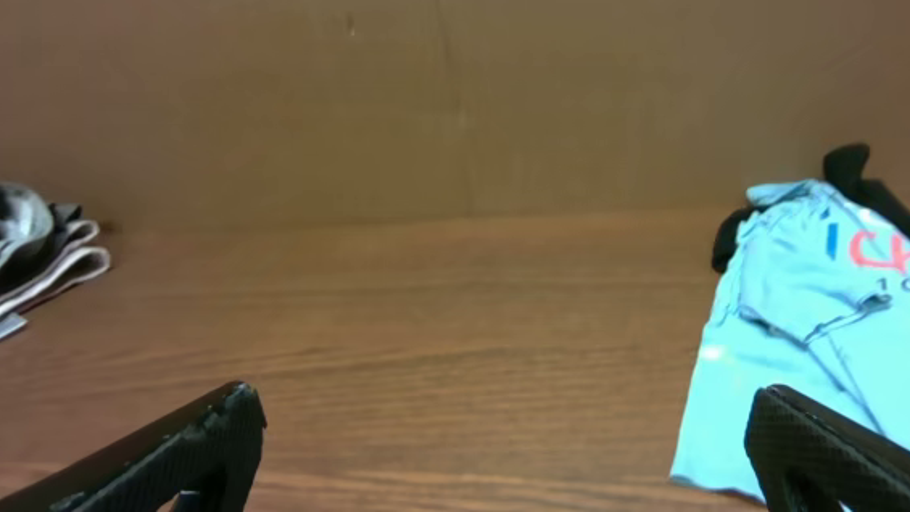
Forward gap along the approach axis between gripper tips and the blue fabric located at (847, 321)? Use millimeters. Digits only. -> 237
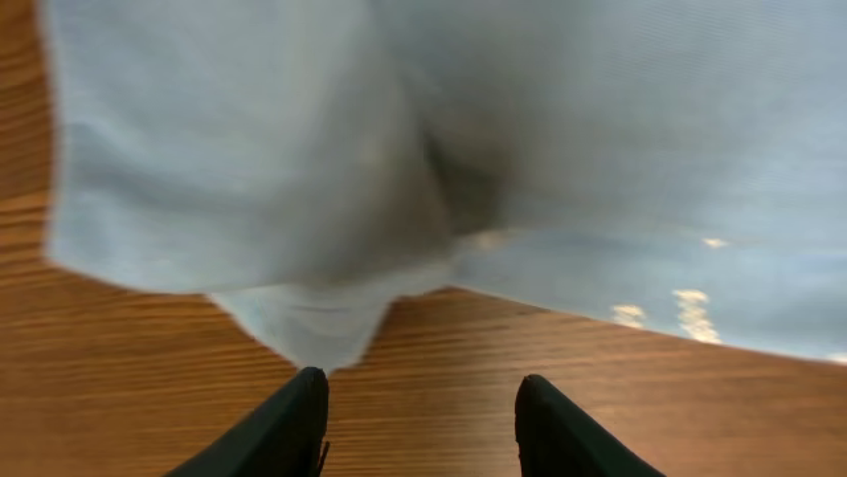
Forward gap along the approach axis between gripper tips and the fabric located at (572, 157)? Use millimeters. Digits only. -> 69
